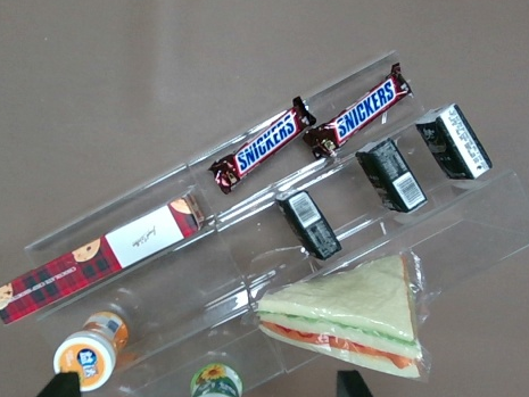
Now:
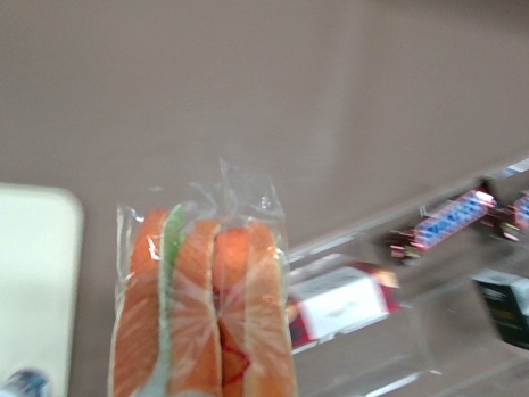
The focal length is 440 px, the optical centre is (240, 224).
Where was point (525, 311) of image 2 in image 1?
[305, 222]
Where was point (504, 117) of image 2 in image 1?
[328, 33]
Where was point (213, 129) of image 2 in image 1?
[43, 84]
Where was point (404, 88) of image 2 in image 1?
[223, 17]
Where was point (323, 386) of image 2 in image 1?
[178, 309]
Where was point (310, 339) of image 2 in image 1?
[115, 270]
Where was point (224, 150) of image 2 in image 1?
[57, 103]
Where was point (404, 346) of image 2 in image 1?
[249, 266]
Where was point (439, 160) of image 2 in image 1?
[266, 86]
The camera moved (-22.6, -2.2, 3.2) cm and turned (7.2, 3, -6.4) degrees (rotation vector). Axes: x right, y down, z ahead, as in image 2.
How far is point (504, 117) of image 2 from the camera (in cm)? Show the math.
In image 1: (328, 33)
Lens distortion: small
Corrected for the turn = (328, 33) rotated by (-7.2, -3, 6.4) degrees = (318, 106)
Parallax in x = 318 - 504 = -186 px
Pixels from centre = 318 - 240 = 78 px
Depth = (focal length · move right - pixels from centre · move ahead) / parallax = (440 · (-22.6) - 78 · 3.2) / (-186) = (-9944 - 249.6) / (-186) = -10193.6 / (-186) = 54.8 cm
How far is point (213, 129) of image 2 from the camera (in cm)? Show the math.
In image 1: (43, 84)
Lens distortion: small
Corrected for the turn = (43, 84) rotated by (-7.2, -3, 6.4) degrees = (36, 118)
Parallax in x = 36 - 213 = -177 px
Pixels from centre = 36 - 240 = -204 px
Depth = (focal length · move right - pixels from centre · move ahead) / parallax = (440 · (-22.6) - (-204) · 3.2) / (-177) = (-9944 - (-652.8)) / (-177) = -9291.2 / (-177) = 52.5 cm
